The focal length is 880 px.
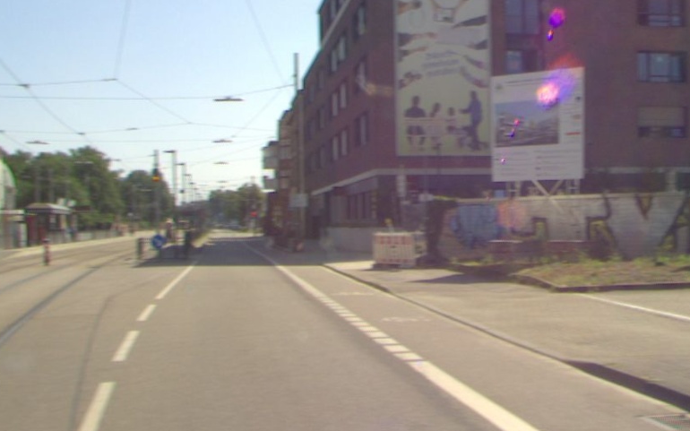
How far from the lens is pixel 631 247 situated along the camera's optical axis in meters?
24.1

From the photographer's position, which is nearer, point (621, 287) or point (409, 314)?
point (409, 314)

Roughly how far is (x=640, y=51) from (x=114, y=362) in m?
41.2

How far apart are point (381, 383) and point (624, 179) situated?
40.0 meters

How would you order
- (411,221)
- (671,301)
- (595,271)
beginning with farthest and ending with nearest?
(411,221) > (595,271) > (671,301)

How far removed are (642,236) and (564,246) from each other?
2230 millimetres

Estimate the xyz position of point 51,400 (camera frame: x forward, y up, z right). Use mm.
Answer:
(8295, -1597, -2590)

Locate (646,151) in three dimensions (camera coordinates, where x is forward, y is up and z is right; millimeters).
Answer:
(45872, 3341, 16301)

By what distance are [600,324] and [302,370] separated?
5.40 meters

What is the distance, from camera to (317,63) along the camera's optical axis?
7171 centimetres

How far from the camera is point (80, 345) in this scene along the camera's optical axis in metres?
12.0

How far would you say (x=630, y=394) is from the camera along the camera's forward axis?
8.07 meters

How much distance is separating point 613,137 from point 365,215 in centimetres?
1464

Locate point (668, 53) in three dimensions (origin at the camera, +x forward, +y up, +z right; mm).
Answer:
(46031, 8487, 17580)

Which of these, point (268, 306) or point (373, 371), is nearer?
point (373, 371)

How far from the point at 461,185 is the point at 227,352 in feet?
109

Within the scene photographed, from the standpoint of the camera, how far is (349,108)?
54.5 meters

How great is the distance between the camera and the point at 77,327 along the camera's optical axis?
1415 centimetres

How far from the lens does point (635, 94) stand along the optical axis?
45.9 meters

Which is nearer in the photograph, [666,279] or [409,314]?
[409,314]

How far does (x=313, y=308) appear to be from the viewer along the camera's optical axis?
17.0 m

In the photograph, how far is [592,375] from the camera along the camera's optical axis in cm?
903

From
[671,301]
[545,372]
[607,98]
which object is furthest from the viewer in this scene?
[607,98]
